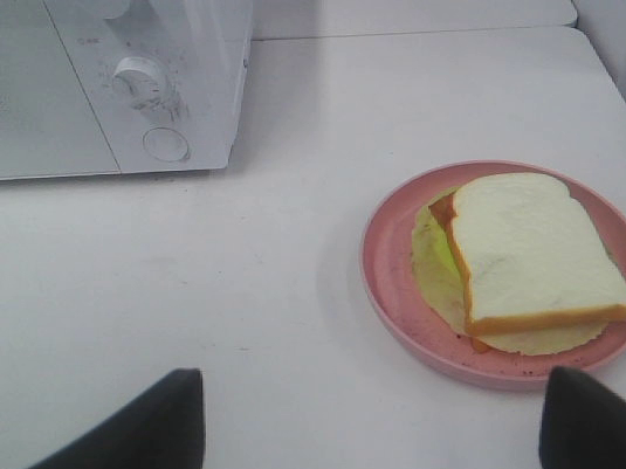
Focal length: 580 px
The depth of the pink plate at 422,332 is 42 centimetres.
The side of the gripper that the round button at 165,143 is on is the left.
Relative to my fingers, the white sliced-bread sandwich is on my right.
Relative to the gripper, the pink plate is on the right.
